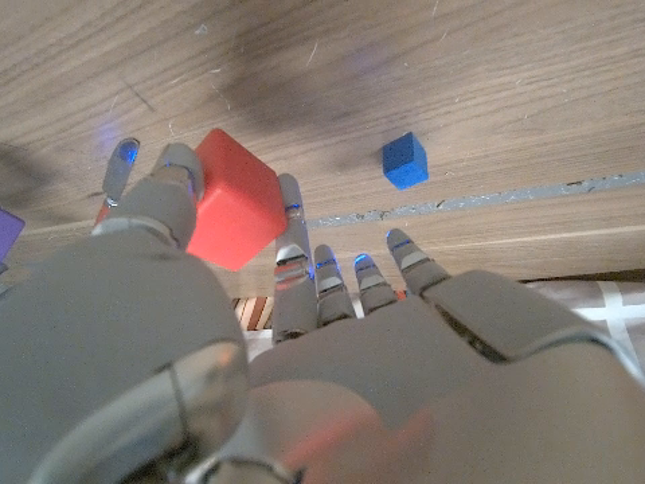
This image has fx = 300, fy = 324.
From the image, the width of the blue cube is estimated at 3.2 centimeters.
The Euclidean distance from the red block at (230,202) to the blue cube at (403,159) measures 13.6 centimeters.
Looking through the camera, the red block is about 12.6 centimeters away.
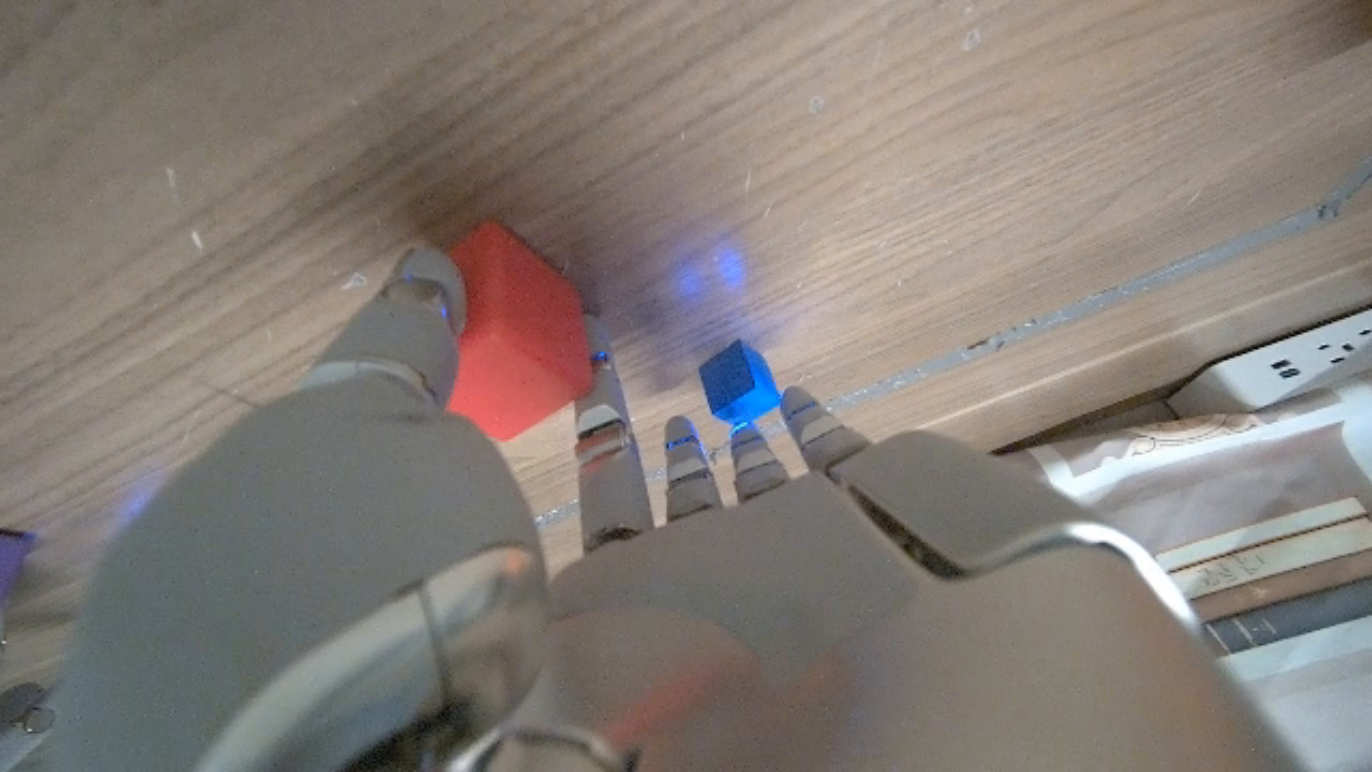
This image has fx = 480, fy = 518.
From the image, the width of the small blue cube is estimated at 3.1 centimeters.
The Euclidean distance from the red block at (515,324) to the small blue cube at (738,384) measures 11.0 centimeters.
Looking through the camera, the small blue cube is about 20.9 centimeters away.
